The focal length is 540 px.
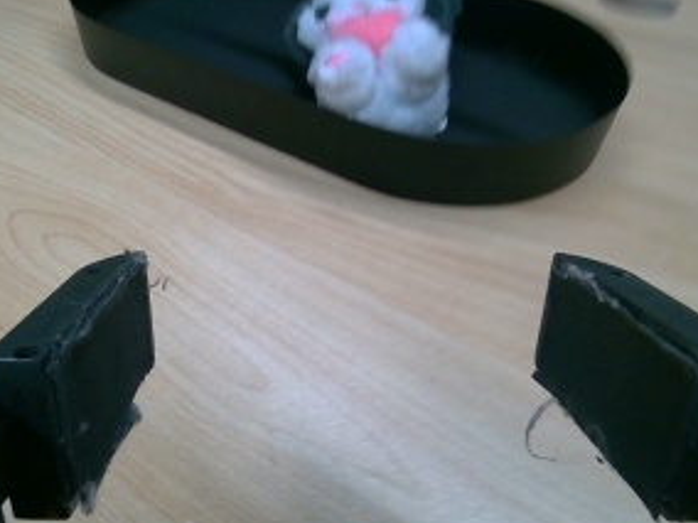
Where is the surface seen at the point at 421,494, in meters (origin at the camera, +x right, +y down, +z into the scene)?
(0.018, 0.058, 0.134)

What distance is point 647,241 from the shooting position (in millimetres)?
206

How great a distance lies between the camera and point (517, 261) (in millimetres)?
194

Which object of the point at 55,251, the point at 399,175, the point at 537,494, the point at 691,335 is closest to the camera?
the point at 691,335

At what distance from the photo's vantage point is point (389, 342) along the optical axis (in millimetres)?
165

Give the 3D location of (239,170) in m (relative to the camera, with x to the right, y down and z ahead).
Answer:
(-0.046, -0.038, 0.220)

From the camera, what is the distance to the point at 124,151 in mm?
224

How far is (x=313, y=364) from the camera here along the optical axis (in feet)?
0.52

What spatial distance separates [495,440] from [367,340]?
4.5cm

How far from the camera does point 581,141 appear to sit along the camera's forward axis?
0.21 metres

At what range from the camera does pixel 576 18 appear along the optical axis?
10.56 inches

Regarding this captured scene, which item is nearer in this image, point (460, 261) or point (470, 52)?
point (460, 261)

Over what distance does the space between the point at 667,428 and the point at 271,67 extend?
9.98 inches

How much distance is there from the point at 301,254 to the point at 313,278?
12 millimetres

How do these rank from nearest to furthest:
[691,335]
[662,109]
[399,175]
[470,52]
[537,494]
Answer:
[691,335] → [537,494] → [399,175] → [662,109] → [470,52]

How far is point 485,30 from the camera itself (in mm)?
303

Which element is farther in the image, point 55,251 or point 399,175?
point 399,175

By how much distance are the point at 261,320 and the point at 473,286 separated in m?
0.07

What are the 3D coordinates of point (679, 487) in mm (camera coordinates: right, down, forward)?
(42, 29, 71)

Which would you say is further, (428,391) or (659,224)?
(659,224)

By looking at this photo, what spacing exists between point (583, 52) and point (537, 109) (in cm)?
3.7

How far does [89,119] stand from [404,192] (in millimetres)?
151

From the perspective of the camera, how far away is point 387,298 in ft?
0.58
